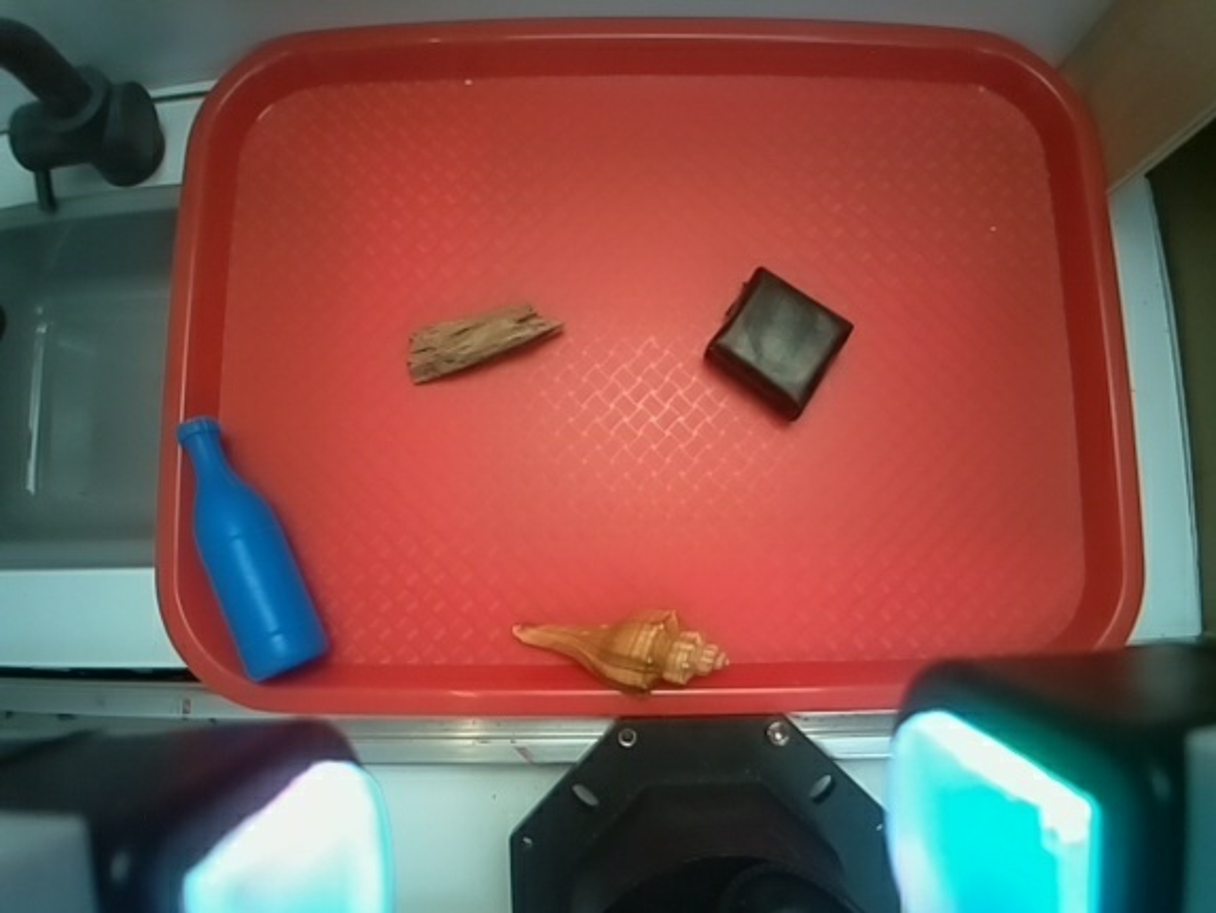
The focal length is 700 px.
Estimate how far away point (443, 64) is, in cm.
32.2
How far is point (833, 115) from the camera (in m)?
0.331
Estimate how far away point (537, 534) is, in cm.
30.8
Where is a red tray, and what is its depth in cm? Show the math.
Pixel: (634, 130)
Edge pixels: (166, 369), (1125, 369)
Apparent size = 1125 − 166 = 959 px
Actual size ≈ 43.2 cm
Depth = focal length × actual size / apparent size = 700 × 43.2 / 959 = 31.5 cm
